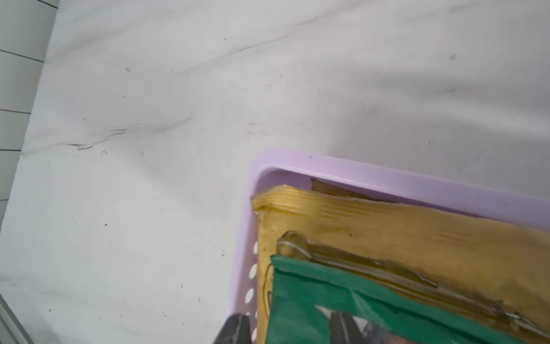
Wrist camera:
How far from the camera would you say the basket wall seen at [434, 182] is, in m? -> Depth: 0.133 m.
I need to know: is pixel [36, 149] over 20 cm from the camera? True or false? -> True
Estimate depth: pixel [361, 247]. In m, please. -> It's roughly 0.149 m from the lens.
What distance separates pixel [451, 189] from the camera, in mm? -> The depth is 130 mm.
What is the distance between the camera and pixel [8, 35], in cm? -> Close to 44.7 cm.
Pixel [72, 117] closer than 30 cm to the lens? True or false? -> False
